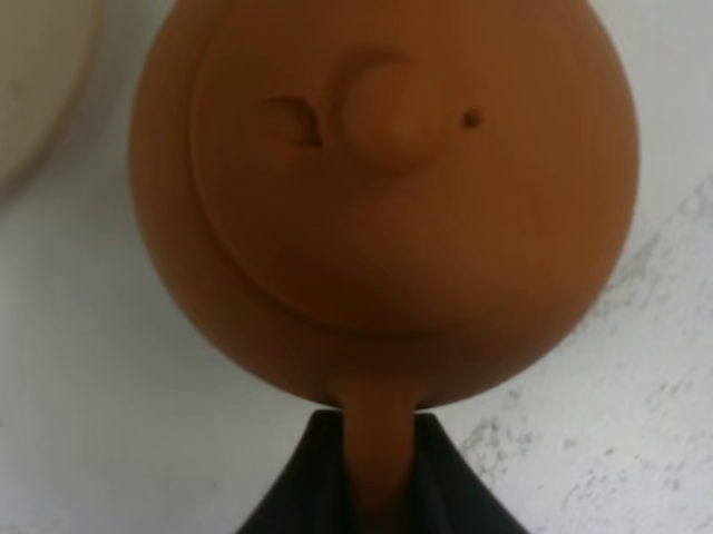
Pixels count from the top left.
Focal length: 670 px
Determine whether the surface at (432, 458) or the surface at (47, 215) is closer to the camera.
That would be the surface at (432, 458).
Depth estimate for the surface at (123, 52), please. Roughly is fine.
Roughly 16 centimeters from the viewpoint.
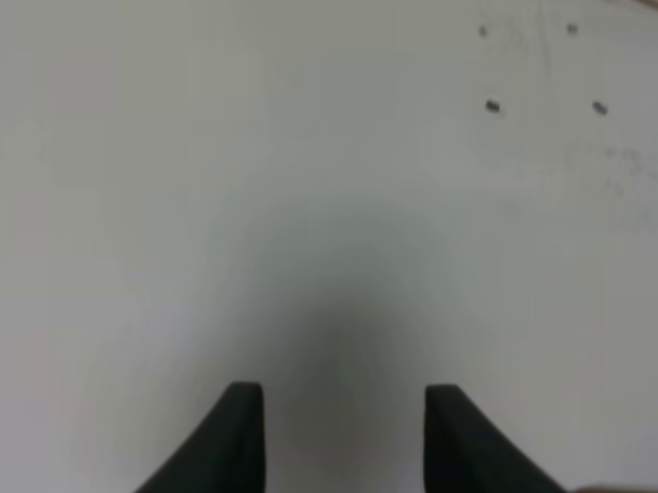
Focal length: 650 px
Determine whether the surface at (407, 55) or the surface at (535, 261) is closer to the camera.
That would be the surface at (535, 261).
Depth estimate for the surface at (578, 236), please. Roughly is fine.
Roughly 37 centimeters from the viewpoint.
